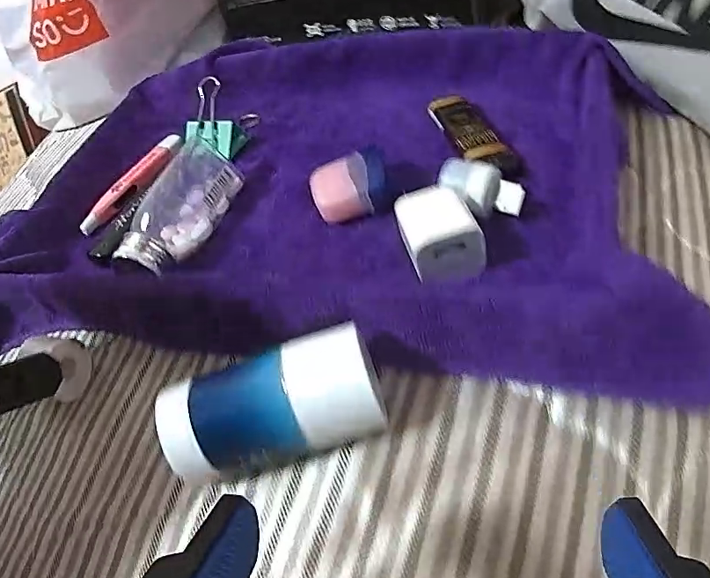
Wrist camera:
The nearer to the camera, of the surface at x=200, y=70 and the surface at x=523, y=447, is the surface at x=523, y=447.
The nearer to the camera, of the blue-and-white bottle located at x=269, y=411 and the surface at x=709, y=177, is the blue-and-white bottle located at x=269, y=411.
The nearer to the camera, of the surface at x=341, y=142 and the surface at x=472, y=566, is the surface at x=472, y=566.
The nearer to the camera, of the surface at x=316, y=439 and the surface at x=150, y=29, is the surface at x=316, y=439.
